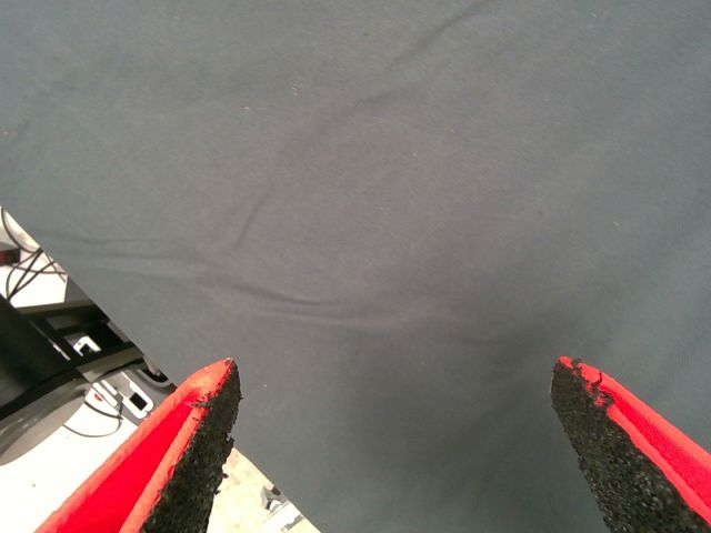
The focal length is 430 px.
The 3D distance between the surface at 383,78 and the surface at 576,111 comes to 7.8 cm.
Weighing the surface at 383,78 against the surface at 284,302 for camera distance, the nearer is the surface at 383,78.
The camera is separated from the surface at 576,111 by 16.8 cm.
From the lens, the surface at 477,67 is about 17.1 cm away.
